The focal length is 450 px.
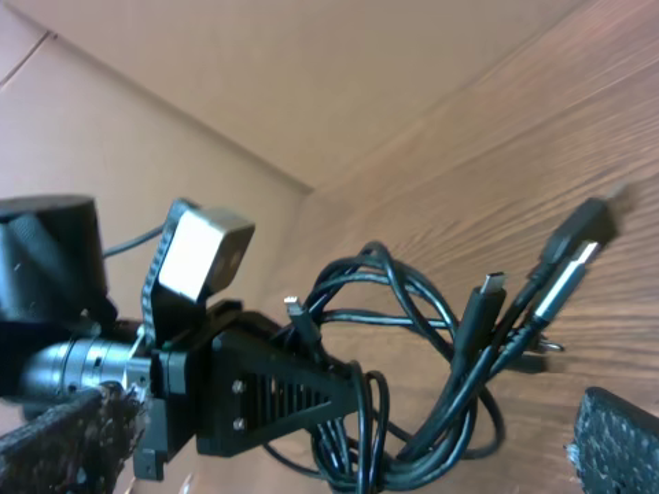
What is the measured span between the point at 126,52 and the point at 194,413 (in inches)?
34.31

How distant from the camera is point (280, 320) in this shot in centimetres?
87.8

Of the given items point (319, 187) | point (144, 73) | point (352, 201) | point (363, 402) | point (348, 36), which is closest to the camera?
point (363, 402)

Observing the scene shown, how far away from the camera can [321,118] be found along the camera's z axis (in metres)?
0.85

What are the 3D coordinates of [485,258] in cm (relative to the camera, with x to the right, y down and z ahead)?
(15.5, 1.2, 43.1)

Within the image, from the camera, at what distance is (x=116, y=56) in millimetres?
922

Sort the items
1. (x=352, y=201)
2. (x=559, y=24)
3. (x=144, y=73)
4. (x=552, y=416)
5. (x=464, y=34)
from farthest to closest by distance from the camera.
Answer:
1. (x=144, y=73)
2. (x=352, y=201)
3. (x=464, y=34)
4. (x=559, y=24)
5. (x=552, y=416)

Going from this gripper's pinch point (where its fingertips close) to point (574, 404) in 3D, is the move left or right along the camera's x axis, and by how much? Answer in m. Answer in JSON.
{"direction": "right", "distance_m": 0.156}

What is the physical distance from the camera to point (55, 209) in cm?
24.4

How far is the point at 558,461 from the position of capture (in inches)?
10.89

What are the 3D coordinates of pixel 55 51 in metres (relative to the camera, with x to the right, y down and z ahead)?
(-0.581, -0.417, 0.983)

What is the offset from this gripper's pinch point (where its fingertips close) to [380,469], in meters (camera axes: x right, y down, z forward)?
(0.014, 0.056, 0.084)

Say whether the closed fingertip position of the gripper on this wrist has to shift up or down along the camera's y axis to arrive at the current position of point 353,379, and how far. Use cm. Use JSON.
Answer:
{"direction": "down", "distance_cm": 3.2}

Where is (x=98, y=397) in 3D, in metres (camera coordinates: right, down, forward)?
(-0.043, 0.028, 0.085)

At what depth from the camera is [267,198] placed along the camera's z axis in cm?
113.0

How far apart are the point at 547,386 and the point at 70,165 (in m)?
0.98

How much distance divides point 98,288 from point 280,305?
66.3 centimetres

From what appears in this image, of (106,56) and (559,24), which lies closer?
(559,24)

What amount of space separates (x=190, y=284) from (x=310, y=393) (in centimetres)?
8.4

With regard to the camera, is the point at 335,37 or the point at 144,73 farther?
the point at 144,73

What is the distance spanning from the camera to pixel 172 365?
21.0 cm

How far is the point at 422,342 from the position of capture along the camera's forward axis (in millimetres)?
460

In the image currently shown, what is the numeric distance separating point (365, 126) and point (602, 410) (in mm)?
786

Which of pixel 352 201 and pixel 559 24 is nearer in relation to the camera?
pixel 559 24

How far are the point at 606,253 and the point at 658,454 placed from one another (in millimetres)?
291

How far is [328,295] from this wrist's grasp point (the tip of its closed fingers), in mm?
137

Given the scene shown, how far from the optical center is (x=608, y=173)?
0.34 meters
